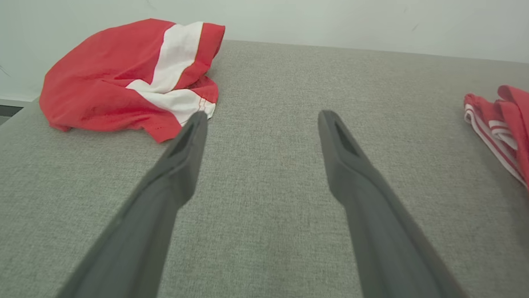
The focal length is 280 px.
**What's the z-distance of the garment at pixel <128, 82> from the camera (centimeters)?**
Approximately 26.2 centimeters.

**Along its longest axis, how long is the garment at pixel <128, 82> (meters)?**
0.195 meters end to end.

